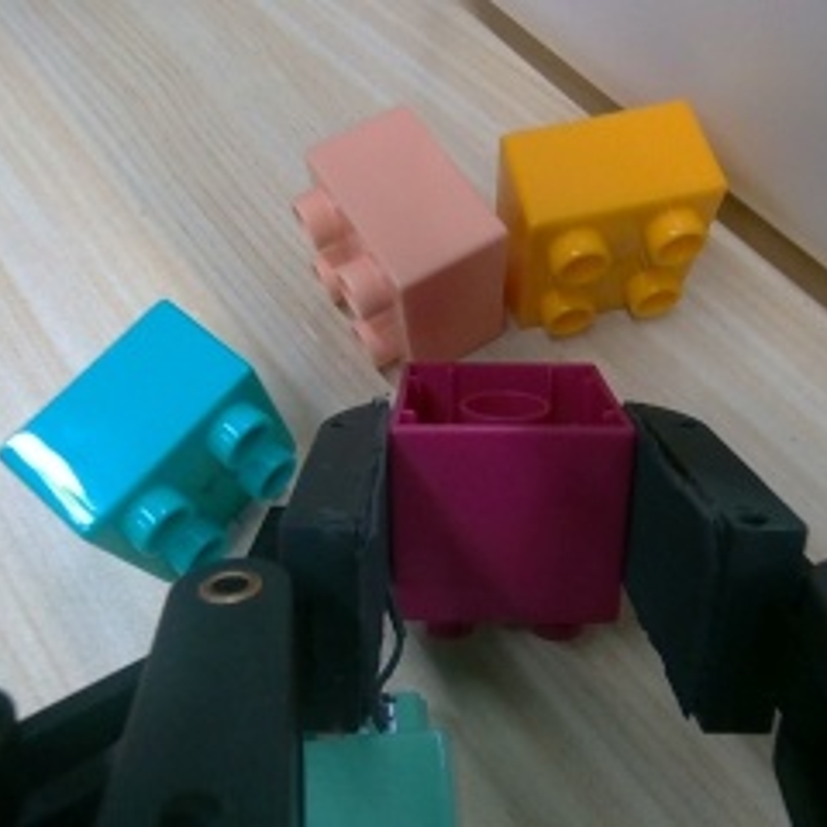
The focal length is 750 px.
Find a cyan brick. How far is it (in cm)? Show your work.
Position in the image: (146, 429)
Endpoints: (79, 533), (248, 365)
Apparent size = sqrt((248 - 79)^2 + (533 - 365)^2) = 238 px
Physical size ≈ 3.1 cm
Distance = focal length * physical size / apparent size = 750 * 3.1 / 238 = 9.8 cm
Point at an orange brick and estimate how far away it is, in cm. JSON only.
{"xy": [608, 208], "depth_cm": 11.3}
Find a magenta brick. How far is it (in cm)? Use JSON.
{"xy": [504, 494], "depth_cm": 9.1}
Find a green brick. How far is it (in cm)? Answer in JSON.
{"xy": [380, 777], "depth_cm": 7.4}
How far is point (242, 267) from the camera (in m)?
0.148
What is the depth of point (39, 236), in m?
0.154
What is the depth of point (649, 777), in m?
0.109
